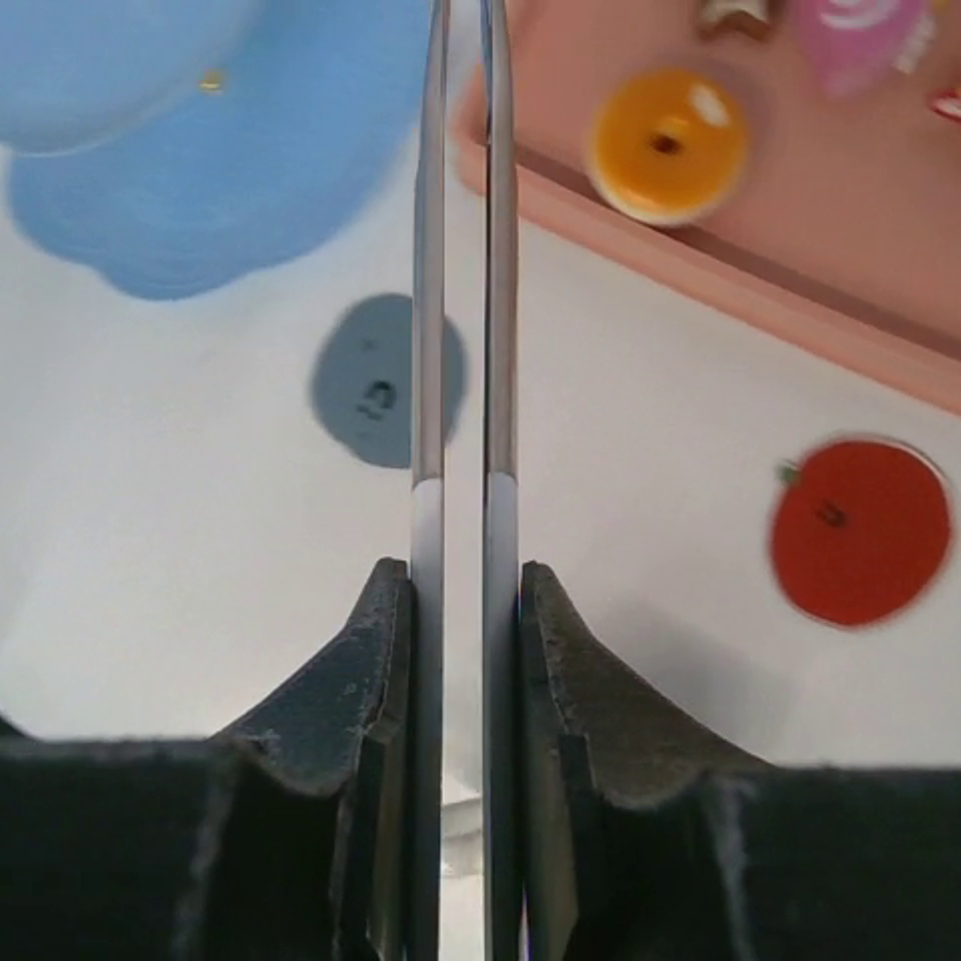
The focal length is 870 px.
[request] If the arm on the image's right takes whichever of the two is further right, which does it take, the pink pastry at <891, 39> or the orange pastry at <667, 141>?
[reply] the pink pastry
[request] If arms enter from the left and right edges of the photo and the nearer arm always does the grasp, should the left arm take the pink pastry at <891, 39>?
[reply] no
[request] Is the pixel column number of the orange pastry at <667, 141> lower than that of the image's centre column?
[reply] no
